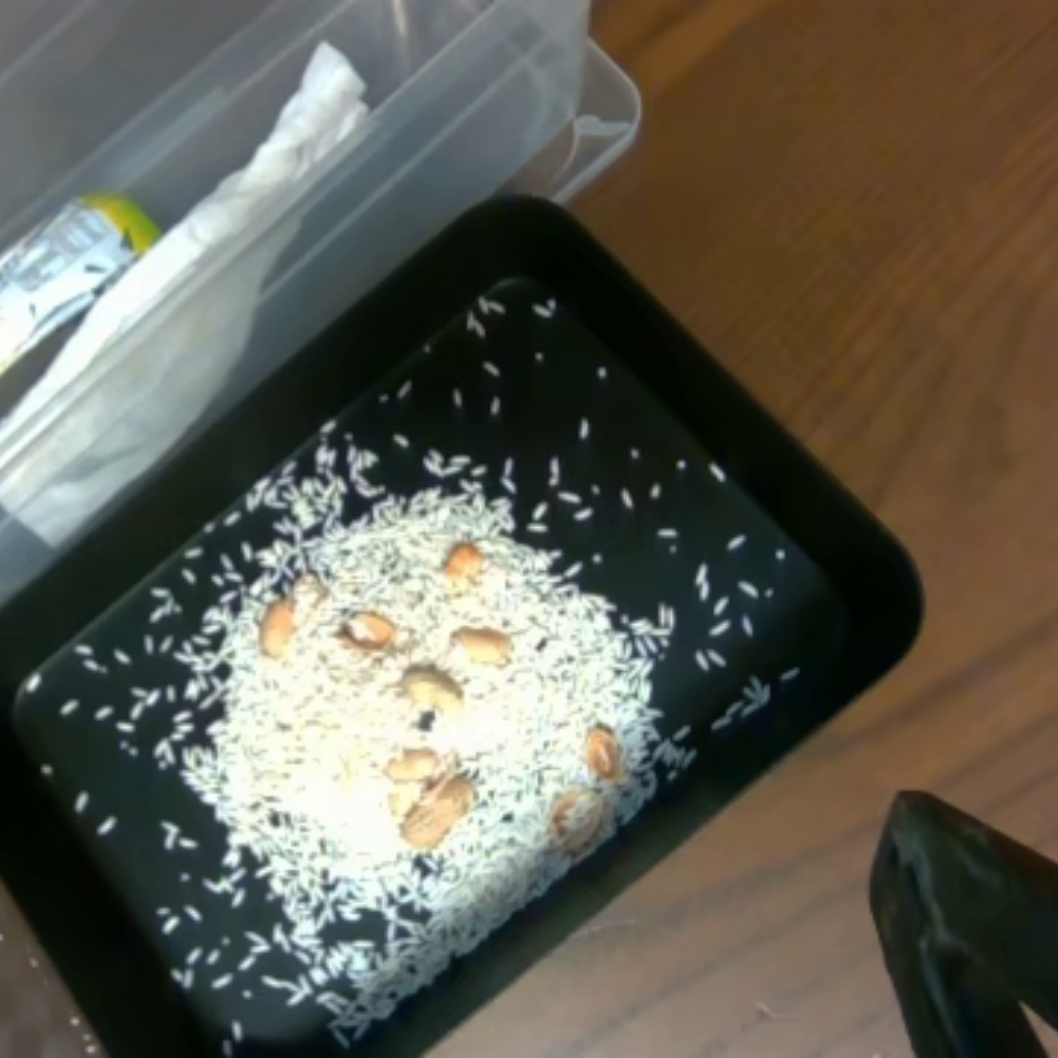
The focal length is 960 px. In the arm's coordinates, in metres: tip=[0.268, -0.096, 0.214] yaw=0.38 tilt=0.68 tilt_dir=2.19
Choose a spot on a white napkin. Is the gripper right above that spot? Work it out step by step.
White napkin: at (136, 412)
Going straight down, the gripper lands at: (522, 785)
Error right in the image ≈ -0.116 m
Error up in the image ≈ 0.115 m
Image right, in the arm's axes = (cos(yaw), sin(yaw)) = (cos(0.38), sin(0.38)) = (0.929, 0.371)
Image up, in the arm's axes = (-sin(yaw), cos(yaw)) = (-0.371, 0.929)
Move = error right * image right + error up * image up = -0.116 * (0.929, 0.371) + 0.115 * (-0.371, 0.929) = (-0.150, 0.064) m
Goal = tip + move = (0.268, -0.096) + (-0.150, 0.064) = (0.118, -0.032) m
Length of the move = sqrt((-0.150)^2 + 0.064^2) = 0.163 m
Lined up (within 0.02 m)? 0.163 >= 0.02, so no
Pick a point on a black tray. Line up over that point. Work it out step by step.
Black tray: at (512, 321)
Going straight down, the gripper lands at: (522, 785)
Error right in the image ≈ 0.001 m
Error up in the image ≈ 0.158 m
Image right, in the arm's axes = (cos(yaw), sin(yaw)) = (cos(0.38), sin(0.38)) = (0.929, 0.371)
Image up, in the arm's axes = (-sin(yaw), cos(yaw)) = (-0.371, 0.929)
Move = error right * image right + error up * image up = 0.001 * (0.929, 0.371) + 0.158 * (-0.371, 0.929) = (-0.058, 0.147) m
Goal = tip + move = (0.268, -0.096) + (-0.058, 0.147) = (0.210, 0.051) m
Length of the move = sqrt((-0.058)^2 + 0.147^2) = 0.158 m
Lined up already (within 0.02 m)? 0.158 >= 0.02, so no
